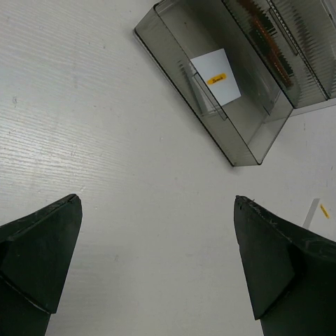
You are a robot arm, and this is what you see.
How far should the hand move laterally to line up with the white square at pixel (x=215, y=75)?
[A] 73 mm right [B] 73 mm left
A
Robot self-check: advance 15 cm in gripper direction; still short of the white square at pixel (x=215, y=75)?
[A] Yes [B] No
A
